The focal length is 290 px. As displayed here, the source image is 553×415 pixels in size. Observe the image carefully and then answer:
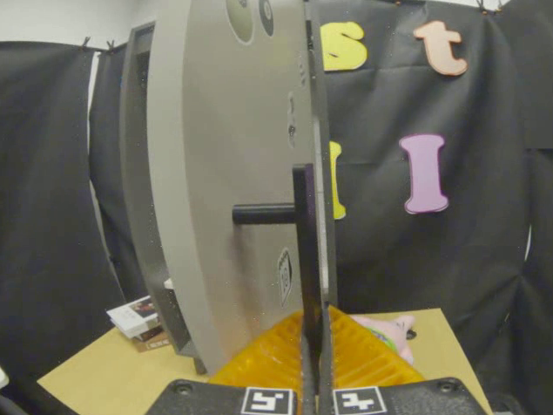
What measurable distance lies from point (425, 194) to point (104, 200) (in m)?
1.399

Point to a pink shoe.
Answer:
(390,331)

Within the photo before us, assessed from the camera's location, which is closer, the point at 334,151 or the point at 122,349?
the point at 122,349

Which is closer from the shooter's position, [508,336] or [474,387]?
[474,387]

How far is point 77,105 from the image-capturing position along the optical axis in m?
1.037

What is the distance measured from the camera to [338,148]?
1053 mm

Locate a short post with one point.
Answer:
(262,214)

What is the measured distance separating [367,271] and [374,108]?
747mm

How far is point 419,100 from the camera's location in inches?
36.31

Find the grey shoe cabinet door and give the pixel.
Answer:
(219,171)

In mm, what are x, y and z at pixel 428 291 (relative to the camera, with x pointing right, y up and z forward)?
(634, -414, 1041)

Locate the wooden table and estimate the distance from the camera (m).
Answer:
[118,384], 0.514 m

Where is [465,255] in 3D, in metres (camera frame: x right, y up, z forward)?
(0.764, -0.230, 0.966)

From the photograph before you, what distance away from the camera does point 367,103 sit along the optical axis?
0.988 meters

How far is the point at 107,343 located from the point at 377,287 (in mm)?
1075

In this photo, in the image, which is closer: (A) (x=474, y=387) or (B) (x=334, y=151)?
(A) (x=474, y=387)

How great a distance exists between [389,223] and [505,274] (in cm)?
61.6

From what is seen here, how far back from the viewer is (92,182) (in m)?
1.176

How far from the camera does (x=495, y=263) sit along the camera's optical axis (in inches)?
36.37

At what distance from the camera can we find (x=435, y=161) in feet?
3.092

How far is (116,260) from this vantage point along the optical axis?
1.216m
